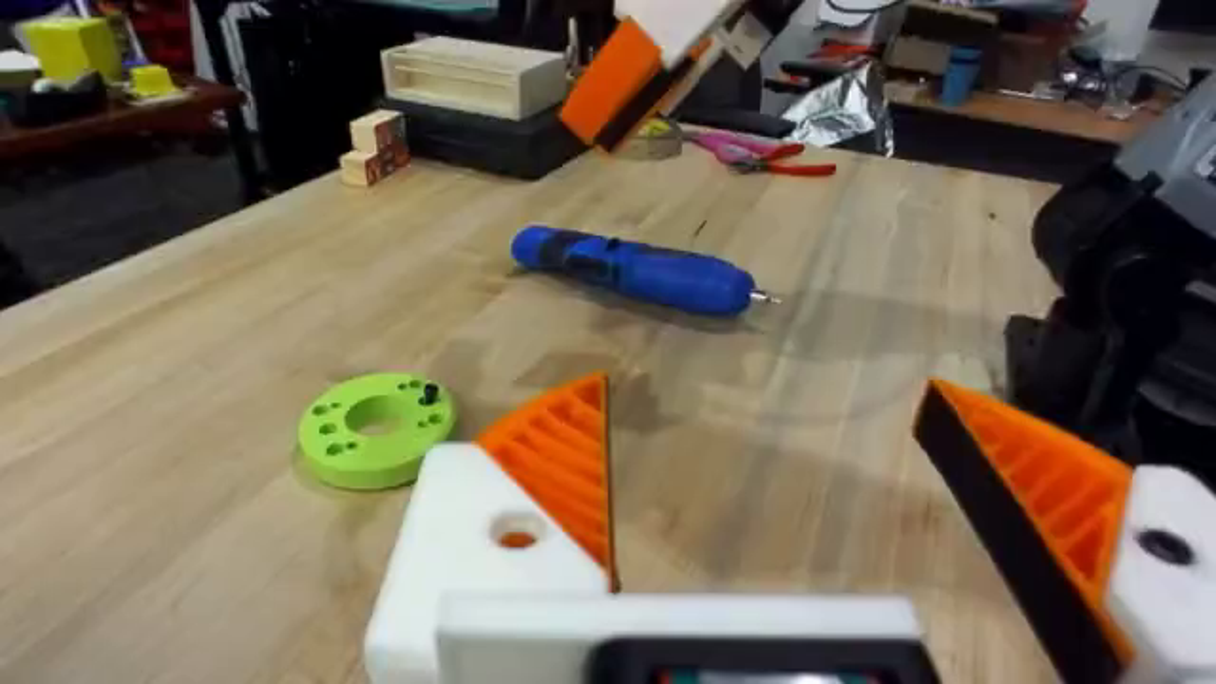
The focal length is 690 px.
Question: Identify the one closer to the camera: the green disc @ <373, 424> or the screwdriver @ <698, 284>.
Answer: The green disc

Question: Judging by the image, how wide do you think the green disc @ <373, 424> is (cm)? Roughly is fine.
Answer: 8 cm

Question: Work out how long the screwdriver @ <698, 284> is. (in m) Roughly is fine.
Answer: 0.23 m

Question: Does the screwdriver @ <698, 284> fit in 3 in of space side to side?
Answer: Yes

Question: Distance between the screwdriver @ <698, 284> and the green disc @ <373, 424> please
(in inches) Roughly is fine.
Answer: 10 in

